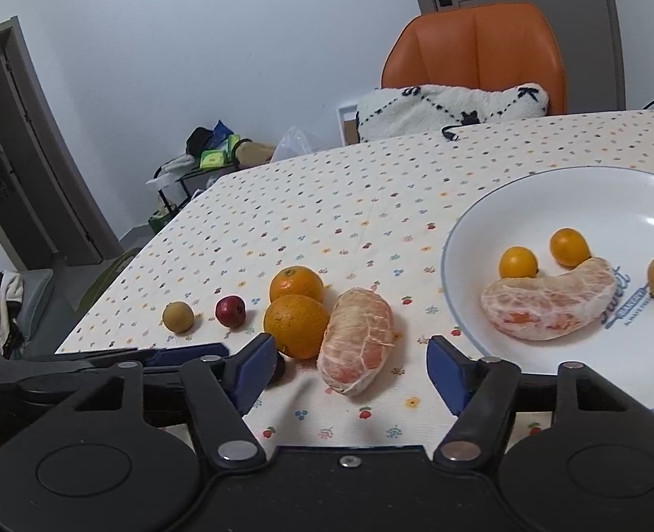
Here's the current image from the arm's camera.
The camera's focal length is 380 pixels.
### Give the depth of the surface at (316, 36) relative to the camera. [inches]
Around 59.8 in.

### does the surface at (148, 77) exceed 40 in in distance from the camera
Yes.

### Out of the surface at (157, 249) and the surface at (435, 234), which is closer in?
The surface at (435, 234).

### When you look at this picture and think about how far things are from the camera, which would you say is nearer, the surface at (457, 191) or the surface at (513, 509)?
The surface at (513, 509).

